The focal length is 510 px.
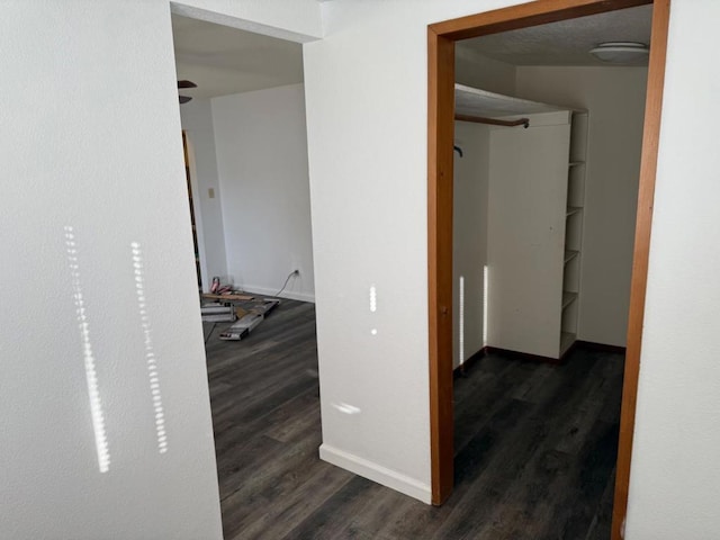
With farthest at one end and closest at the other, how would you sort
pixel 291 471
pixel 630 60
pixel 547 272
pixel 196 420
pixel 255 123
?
pixel 255 123 → pixel 547 272 → pixel 630 60 → pixel 291 471 → pixel 196 420

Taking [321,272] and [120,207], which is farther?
[321,272]

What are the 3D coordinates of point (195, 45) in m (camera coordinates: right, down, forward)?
(-1.12, -1.53, 3.48)

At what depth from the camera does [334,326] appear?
2576 millimetres

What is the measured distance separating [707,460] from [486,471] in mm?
1200

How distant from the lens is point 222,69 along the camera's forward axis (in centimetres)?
450

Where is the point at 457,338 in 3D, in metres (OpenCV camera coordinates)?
(0.72, 0.50, 3.78)

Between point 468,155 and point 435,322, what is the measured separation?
1.86m

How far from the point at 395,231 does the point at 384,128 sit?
440mm

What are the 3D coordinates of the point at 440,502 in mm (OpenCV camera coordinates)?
(376, 1087, 2389)

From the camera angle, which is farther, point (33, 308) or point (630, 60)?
point (630, 60)

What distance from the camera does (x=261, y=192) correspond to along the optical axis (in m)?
6.20

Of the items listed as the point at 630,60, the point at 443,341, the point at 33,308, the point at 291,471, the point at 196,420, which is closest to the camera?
the point at 33,308

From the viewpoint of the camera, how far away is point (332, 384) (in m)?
2.67

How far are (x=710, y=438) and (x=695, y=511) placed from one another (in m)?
0.27

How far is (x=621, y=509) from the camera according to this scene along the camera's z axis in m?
1.81

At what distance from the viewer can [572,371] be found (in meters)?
3.84

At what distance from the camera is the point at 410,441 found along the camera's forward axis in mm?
2426

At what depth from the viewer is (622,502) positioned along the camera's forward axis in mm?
1801

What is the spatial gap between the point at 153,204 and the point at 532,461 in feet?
7.45

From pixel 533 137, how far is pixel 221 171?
4150 millimetres

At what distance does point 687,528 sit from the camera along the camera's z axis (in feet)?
5.53

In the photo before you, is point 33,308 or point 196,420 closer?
point 33,308
